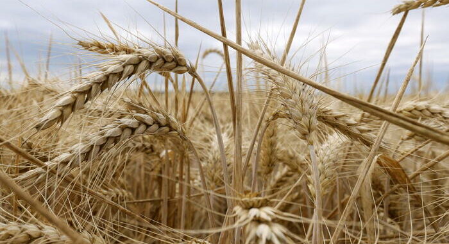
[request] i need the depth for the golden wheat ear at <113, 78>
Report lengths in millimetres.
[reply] Approximately 265mm.
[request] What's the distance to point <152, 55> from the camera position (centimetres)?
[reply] Maybe 28cm.
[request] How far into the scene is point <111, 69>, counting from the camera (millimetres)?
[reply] I'd estimate 264mm.
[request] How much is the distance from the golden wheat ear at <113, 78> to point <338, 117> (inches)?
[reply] It's about 5in.
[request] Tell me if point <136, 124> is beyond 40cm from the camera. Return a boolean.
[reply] False
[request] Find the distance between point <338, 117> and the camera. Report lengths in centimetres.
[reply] It's roughly 31cm from the lens.
